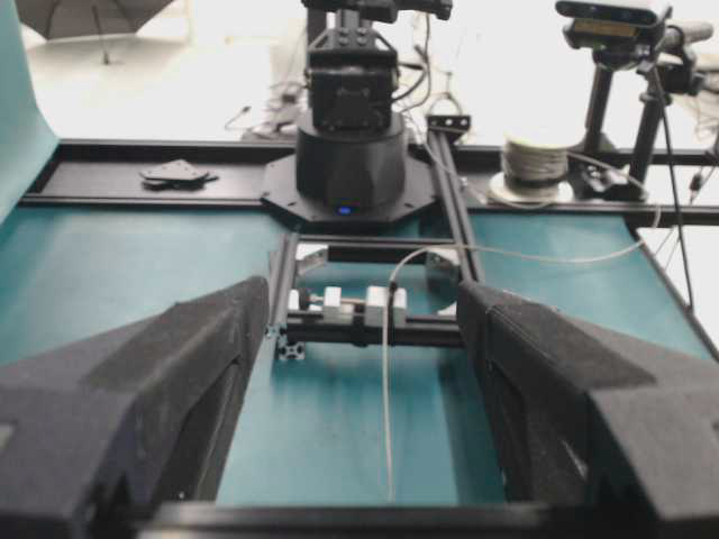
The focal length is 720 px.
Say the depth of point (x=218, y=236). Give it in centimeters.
about 77 cm

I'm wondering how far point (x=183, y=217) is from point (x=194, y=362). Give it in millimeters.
about 699 mm

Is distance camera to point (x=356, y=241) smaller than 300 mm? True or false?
false

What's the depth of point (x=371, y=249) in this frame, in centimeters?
about 70 cm

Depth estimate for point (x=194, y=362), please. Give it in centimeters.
about 12 cm

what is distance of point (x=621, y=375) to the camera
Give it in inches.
about 4 in

